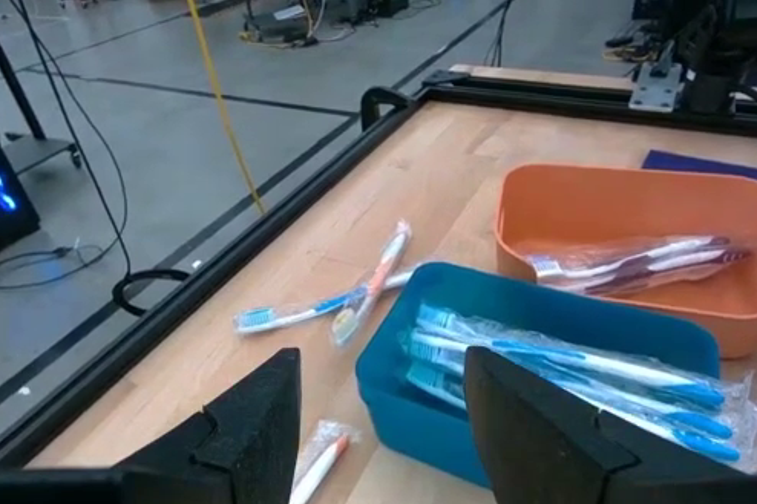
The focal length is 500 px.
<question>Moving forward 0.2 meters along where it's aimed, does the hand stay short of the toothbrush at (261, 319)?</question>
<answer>Yes</answer>
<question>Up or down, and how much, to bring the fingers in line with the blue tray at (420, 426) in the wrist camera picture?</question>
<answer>0.121 meters down</answer>
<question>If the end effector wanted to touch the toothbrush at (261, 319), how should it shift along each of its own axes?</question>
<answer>0.072 meters to the left, 0.117 meters down and 0.278 meters forward</answer>
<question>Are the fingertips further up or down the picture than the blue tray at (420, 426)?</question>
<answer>Up</answer>
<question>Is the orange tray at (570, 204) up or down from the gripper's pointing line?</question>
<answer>Down</answer>
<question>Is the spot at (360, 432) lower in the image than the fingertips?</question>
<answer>Yes</answer>
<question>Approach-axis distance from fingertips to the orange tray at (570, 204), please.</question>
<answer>0.340 meters</answer>
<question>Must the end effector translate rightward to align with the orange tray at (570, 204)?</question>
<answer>Yes</answer>
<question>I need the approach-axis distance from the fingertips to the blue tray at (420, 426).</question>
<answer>0.140 meters</answer>
